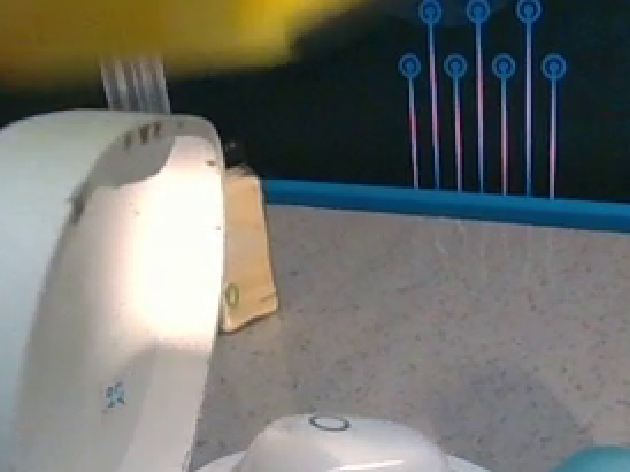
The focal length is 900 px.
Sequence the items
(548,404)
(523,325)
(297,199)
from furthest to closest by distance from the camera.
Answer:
1. (297,199)
2. (523,325)
3. (548,404)

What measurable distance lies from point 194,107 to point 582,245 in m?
0.38

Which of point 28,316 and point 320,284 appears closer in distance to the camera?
point 28,316

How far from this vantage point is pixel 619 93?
626mm

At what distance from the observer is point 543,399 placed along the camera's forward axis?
40.8cm

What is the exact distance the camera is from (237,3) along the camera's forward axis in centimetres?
8.0

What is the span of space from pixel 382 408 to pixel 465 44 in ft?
1.12

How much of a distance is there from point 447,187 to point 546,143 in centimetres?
8.9

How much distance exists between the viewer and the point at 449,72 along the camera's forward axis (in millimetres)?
681

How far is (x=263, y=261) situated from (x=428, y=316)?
0.10 meters

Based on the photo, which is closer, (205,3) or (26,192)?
(26,192)

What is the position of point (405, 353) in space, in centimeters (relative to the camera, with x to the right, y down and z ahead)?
(4.8, 6.2, 46.3)

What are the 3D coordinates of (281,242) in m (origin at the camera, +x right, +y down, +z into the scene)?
(-0.023, 0.006, 0.630)

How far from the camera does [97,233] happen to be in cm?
7.4

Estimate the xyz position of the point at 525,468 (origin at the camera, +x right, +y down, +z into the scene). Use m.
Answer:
(0.088, 0.096, 0.361)

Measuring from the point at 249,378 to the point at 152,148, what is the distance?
0.39 meters

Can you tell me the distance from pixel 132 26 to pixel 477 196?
63.9 cm

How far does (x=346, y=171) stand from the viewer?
757 millimetres

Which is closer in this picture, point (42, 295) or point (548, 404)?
point (42, 295)

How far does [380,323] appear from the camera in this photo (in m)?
0.50

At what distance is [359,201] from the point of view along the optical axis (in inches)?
28.89

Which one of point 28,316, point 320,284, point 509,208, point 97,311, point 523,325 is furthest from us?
point 509,208

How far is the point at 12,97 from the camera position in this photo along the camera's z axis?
710mm
